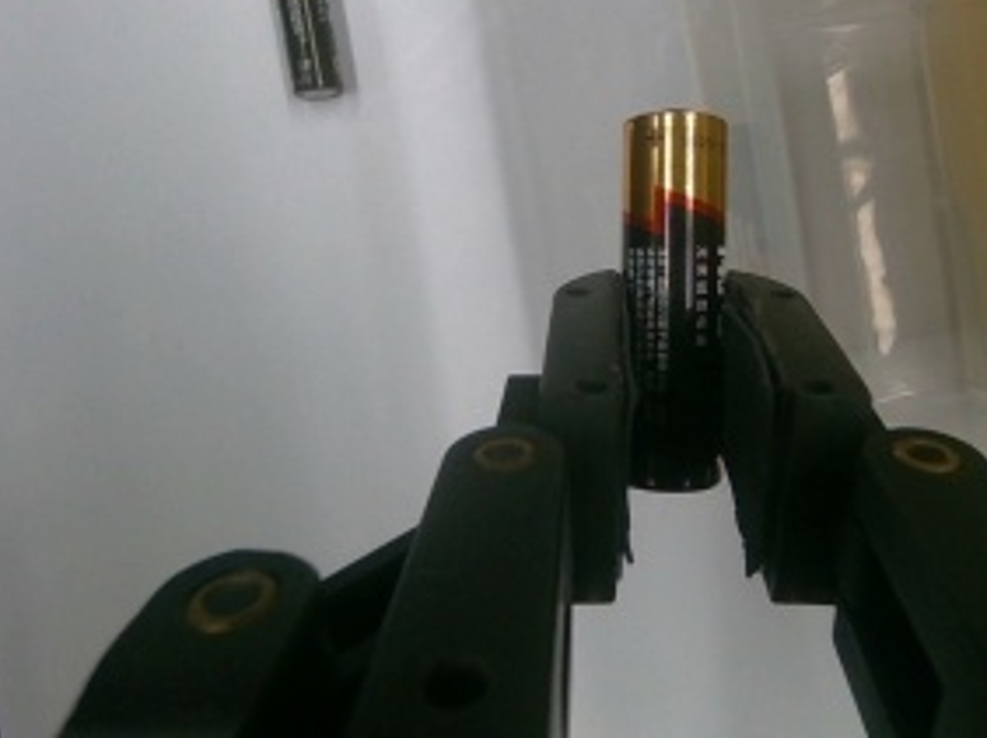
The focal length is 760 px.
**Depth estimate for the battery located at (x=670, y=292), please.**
102 mm

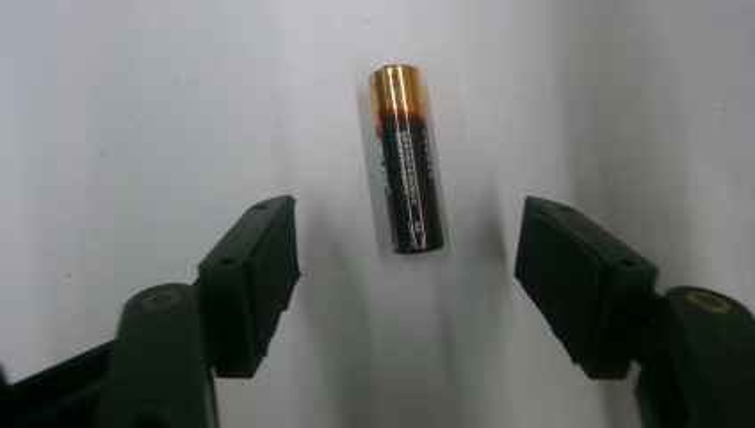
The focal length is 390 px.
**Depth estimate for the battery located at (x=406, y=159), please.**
102 mm

